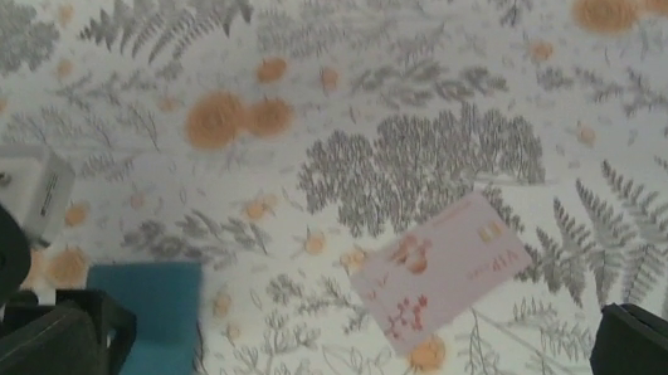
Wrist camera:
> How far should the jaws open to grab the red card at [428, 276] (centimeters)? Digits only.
5.3
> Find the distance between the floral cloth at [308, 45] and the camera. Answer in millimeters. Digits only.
400
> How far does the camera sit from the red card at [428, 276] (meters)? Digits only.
0.314
